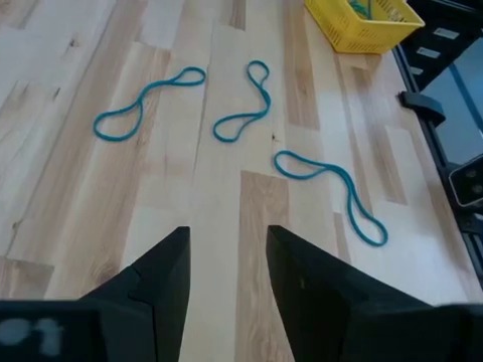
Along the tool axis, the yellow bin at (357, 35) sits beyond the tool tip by 0.365 metres.
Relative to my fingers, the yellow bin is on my right.
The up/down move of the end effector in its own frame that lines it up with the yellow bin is 0.094 metres up.
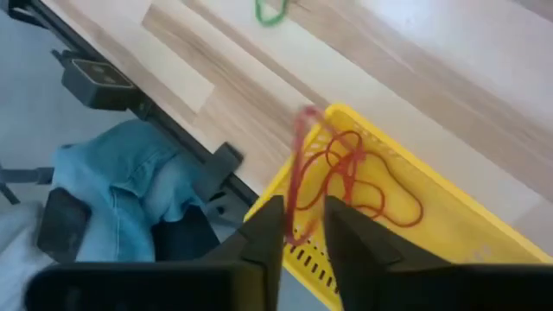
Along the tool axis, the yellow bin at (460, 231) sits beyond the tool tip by 0.081 metres.
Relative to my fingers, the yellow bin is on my right.
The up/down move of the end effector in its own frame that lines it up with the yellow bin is 0.070 metres down.
